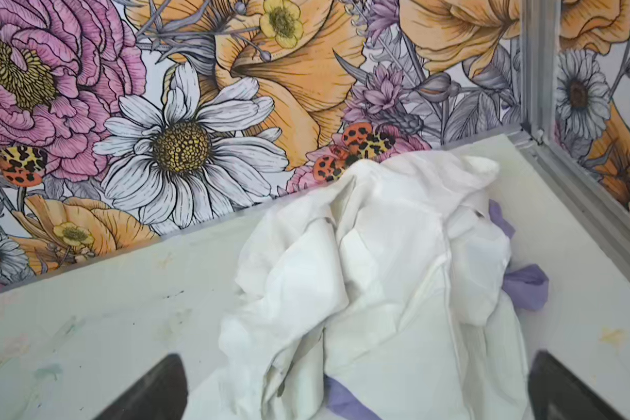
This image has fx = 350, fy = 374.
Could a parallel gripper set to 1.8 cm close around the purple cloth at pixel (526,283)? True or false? False.
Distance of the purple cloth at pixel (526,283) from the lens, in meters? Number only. 0.305
